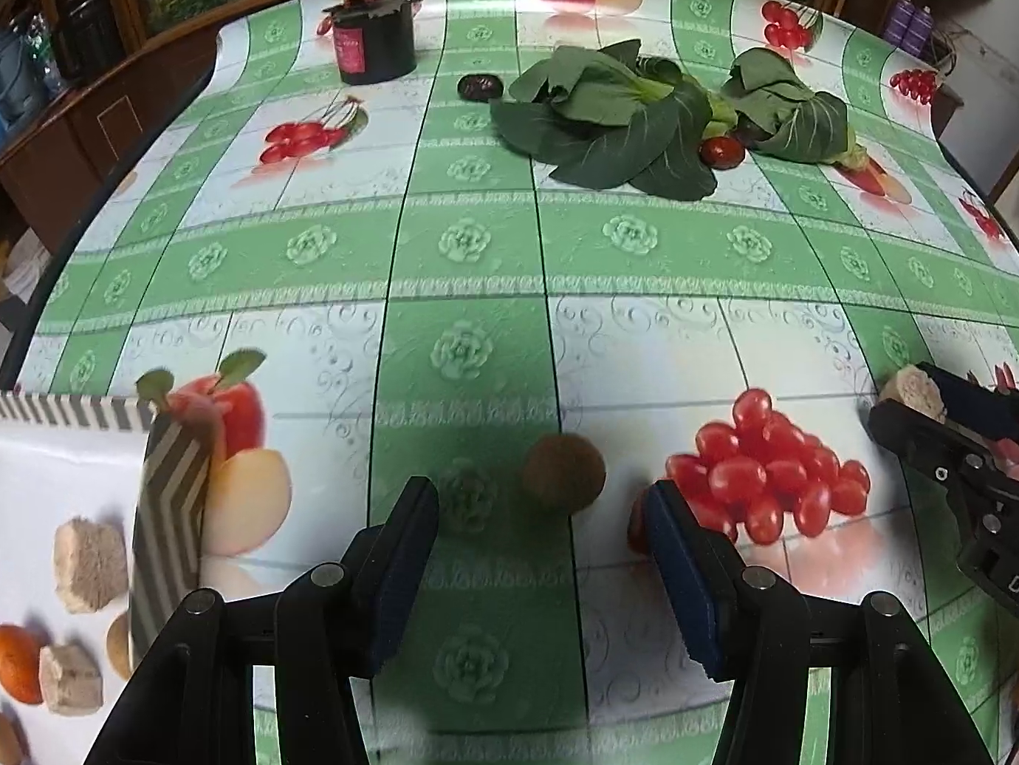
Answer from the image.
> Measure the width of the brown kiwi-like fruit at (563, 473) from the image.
2.2 cm.
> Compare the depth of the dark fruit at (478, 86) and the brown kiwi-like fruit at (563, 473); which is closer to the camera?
The brown kiwi-like fruit.
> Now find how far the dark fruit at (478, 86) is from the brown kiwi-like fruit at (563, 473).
22.7 cm.
